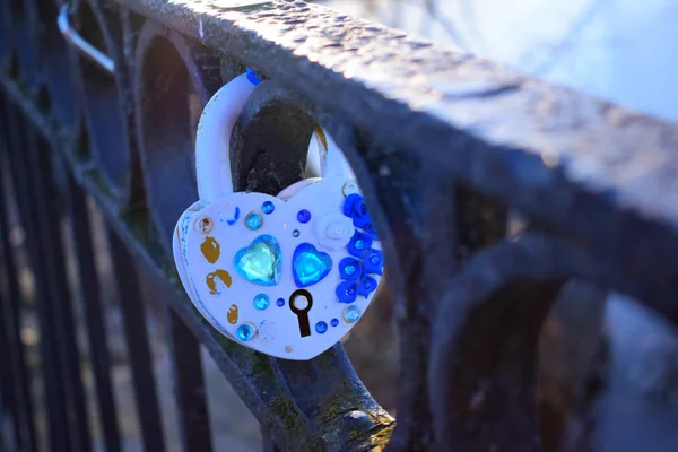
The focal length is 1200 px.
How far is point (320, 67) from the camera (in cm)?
33.2
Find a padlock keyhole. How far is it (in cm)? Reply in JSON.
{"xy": [302, 310], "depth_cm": 40.7}
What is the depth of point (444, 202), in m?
0.307
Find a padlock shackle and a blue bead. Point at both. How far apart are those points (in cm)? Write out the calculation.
Padlock shackle: at (220, 141), depth: about 41.3 cm
Blue bead: at (260, 261), depth: about 39.8 cm
Gap in the image plane: about 4.3 cm
Depth gap = 41.3 - 39.8 = 1.5 cm
Total distance = sqrt(gap in the image plane^2 + depth gap^2) = sqrt(4.3^2 + 1.5^2) = 4.6 cm
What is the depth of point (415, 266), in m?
0.328
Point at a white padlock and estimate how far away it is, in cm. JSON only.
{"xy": [275, 245], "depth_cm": 39.6}
